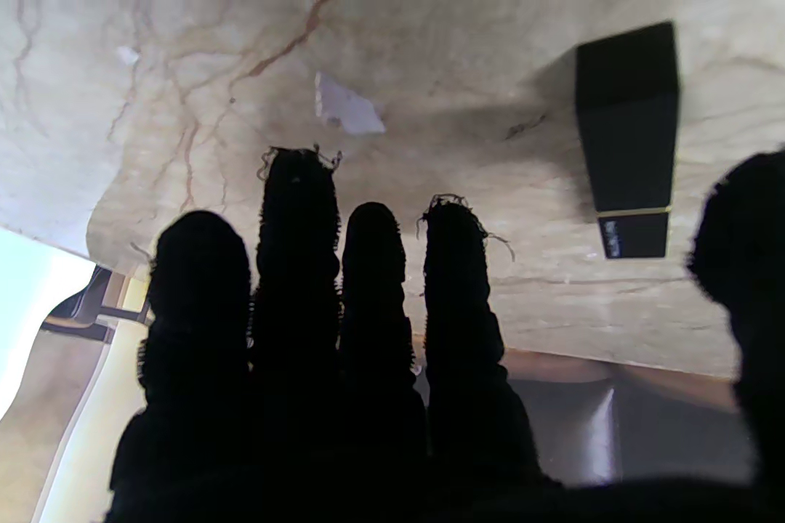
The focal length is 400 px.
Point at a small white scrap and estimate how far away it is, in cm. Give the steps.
Location: (346, 108)
Opposite edges: (314, 91), (382, 133)
Size in the image = √((382 − 314)² + (133 − 91)²) = 80 px
Real size ≈ 2.6 cm
Depth = focal length × real size ÷ size in the image = 400 × 2.6 ÷ 80 = 13.0 cm
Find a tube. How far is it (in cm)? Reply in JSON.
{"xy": [626, 138], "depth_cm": 9.7}
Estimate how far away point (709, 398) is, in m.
0.382
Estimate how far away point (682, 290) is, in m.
0.202
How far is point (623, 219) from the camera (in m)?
0.128
